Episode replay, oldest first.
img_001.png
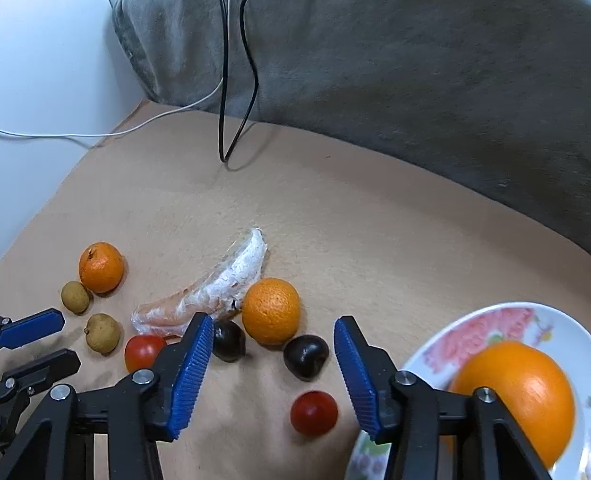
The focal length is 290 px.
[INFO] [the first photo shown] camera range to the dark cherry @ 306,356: 6 inches
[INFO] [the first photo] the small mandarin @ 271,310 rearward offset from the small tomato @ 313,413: 1 inch
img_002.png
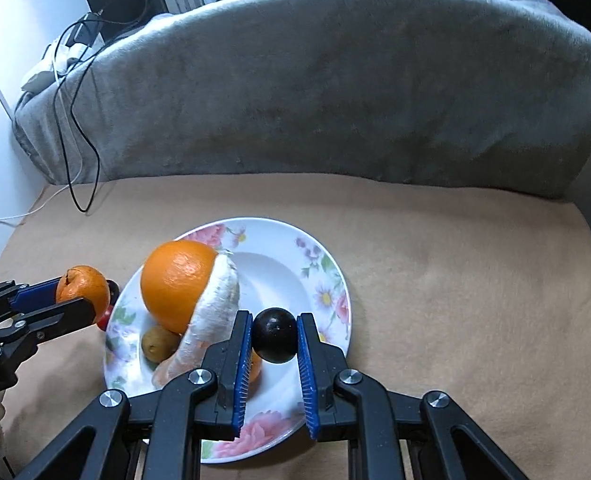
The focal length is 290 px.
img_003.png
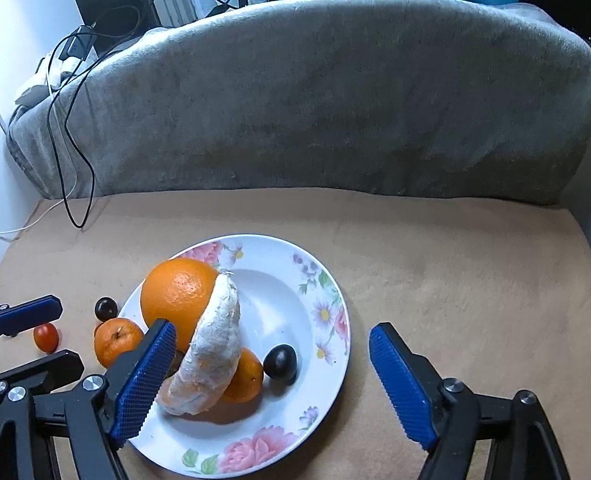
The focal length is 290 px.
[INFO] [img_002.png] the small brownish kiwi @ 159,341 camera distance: 7 inches
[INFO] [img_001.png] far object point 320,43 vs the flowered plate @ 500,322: point 320,43
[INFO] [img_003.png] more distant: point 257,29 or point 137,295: point 137,295
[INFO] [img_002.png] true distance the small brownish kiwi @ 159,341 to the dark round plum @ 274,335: 4 inches
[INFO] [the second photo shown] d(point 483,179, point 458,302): 5 inches
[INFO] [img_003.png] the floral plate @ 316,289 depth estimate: 8 inches
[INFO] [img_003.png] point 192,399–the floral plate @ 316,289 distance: 4 inches
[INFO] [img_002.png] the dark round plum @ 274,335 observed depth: 4 inches
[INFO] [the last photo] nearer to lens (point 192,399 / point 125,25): point 192,399
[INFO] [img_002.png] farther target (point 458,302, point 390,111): point 390,111
